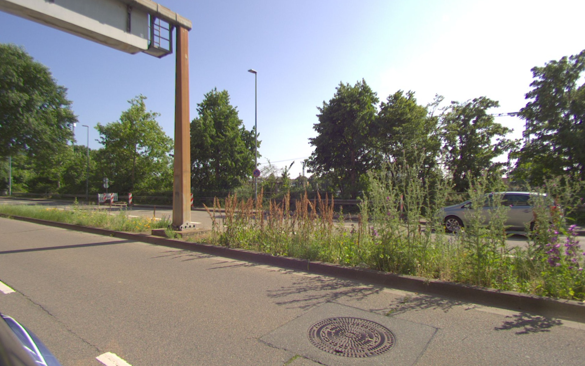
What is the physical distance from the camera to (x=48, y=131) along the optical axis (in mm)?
25027

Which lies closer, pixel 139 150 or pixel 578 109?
pixel 578 109

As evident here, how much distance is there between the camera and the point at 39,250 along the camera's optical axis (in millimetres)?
7562

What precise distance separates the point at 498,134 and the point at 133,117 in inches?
1438

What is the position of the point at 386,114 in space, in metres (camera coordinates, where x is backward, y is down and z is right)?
(-24.69, -5.08, 7.22)

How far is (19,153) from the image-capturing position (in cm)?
2996

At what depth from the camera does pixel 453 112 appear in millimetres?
18592

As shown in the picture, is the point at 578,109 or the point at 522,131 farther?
the point at 522,131

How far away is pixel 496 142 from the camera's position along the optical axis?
19081mm

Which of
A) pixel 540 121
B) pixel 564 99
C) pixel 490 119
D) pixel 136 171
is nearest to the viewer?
pixel 564 99

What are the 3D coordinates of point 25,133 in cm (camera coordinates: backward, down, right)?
(-2474, -378, -2111)

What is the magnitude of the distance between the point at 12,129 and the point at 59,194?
1234 inches

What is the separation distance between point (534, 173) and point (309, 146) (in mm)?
12845

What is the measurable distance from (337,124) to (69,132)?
24.1 m

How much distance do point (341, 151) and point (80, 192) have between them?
42.1m

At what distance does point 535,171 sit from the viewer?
17.6 m

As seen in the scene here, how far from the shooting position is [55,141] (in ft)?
93.0

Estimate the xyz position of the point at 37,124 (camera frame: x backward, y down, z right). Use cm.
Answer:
(-2584, -472, -2103)

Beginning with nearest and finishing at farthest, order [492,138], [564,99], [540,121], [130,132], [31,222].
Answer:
[31,222]
[564,99]
[540,121]
[492,138]
[130,132]

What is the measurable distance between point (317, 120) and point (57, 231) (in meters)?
16.5

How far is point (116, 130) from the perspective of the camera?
117ft

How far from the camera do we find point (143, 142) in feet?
139

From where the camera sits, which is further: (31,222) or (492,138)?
(492,138)
